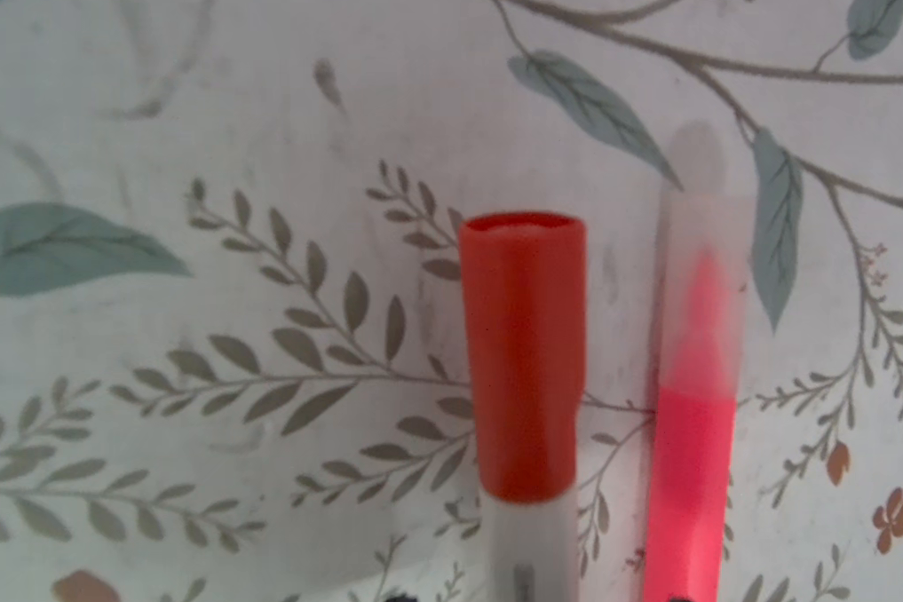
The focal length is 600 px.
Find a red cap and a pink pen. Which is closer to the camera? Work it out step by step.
Red cap: at (525, 250), depth: about 8.2 cm
Pink pen: at (708, 221), depth: about 12.0 cm
Comparison: 8.2 < 12.0
Answer: red cap
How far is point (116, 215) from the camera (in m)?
0.08
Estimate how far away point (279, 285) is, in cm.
9.1
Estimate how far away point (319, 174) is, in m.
0.09
